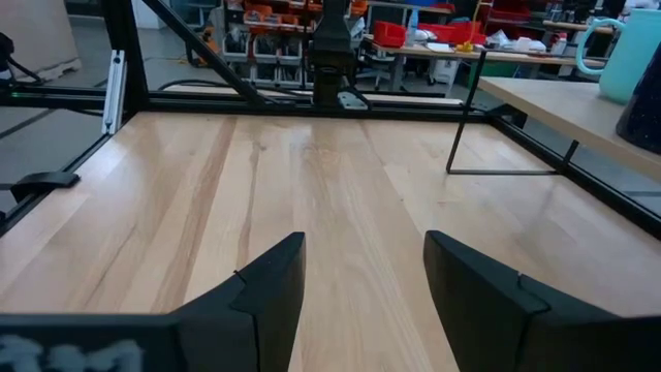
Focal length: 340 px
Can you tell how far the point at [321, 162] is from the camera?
50.3 cm
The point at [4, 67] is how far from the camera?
57.5 cm
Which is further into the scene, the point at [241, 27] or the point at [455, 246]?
the point at [241, 27]
